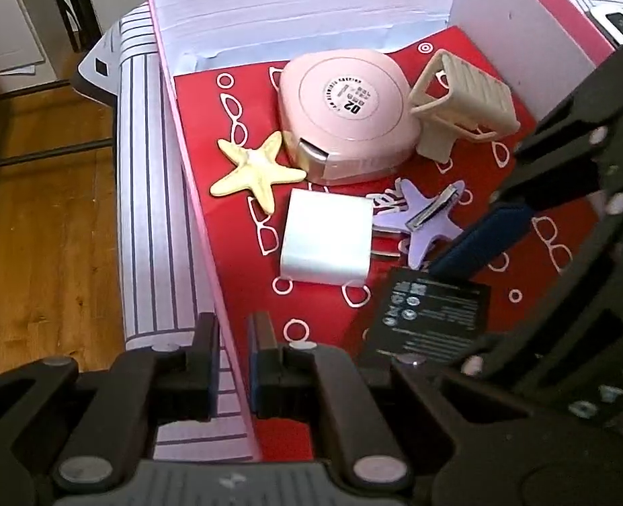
camera to point (335, 482) distance pls
(in cm)
Answer:
about 6.2 centimeters
Does point (338, 326) appear closer to the camera than point (130, 182) in this picture? (yes/no)
Answer:
yes
How far is point (582, 337) from me, looking through this camera, in cm?
Answer:
about 10.8 centimeters
Which is further off, point (52, 285) or point (2, 135)?
Answer:
point (2, 135)
What's the z-distance of point (61, 120) from the camera, in cm?
Answer:
about 108.1 centimeters
How much is the distance from point (582, 337) to point (335, 482), in cm?
Answer:
about 7.8 centimeters
